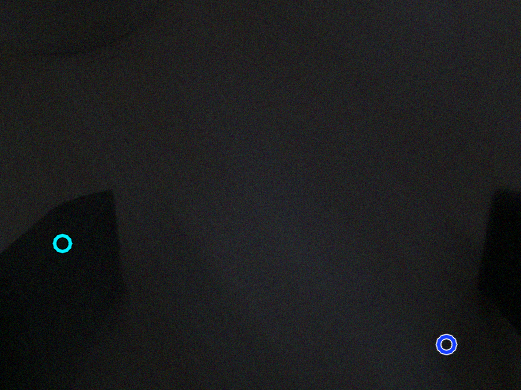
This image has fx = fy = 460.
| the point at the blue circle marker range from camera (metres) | 0.10 |
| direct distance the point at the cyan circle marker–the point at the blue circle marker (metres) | 0.08 |
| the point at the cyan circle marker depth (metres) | 0.07 |
